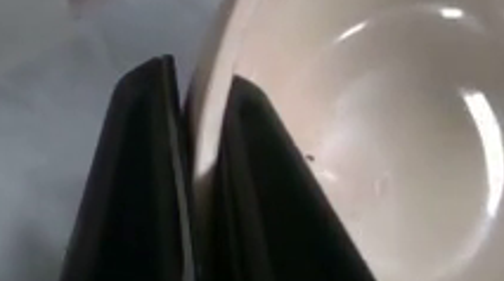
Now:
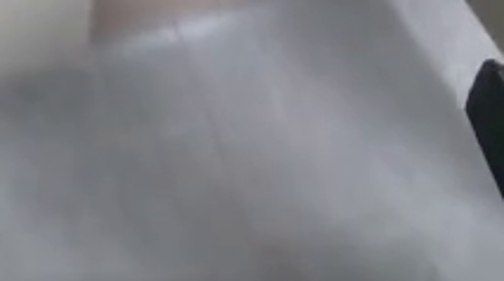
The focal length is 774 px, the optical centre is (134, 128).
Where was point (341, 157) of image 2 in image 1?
hidden
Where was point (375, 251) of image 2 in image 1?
hidden
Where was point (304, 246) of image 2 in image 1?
hidden
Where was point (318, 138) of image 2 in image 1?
hidden
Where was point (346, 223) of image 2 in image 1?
hidden
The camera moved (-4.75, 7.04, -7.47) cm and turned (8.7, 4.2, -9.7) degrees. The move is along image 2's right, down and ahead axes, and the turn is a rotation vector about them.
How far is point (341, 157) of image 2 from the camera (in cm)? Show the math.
Match in image 1: hidden, so can't triangulate
Depth by eye ≈ 83.5 cm
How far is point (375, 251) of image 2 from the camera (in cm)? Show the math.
Match in image 1: hidden, so can't triangulate
Depth by eye ≈ 81.7 cm
